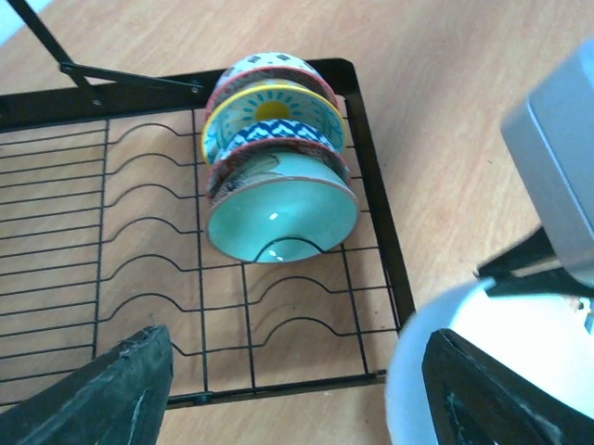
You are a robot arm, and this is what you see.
Would the point at [40, 226] be more than 0.5 meters from the camera in this shot? Answer: No.
Would the point at [63, 146] be more than 0.7 meters from the camera in this shot? Answer: No.
Would the point at [32, 203] be more than 0.2 meters from the camera in this shot? Answer: Yes.
Would the point at [299, 175] be more than 0.1 meters from the camera in this shot? Answer: Yes.
